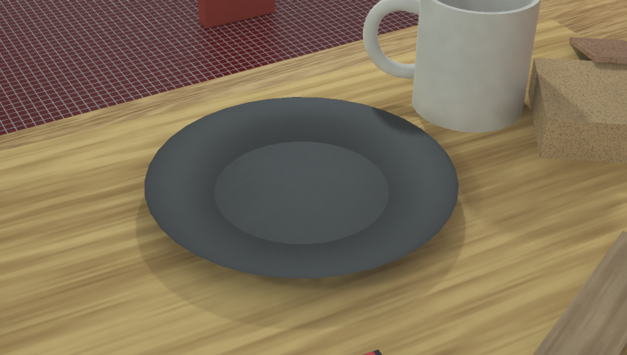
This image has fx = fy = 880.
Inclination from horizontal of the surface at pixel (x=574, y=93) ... 0°
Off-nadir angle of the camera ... 55°
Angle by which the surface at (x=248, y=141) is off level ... 24°
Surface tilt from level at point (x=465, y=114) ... 90°
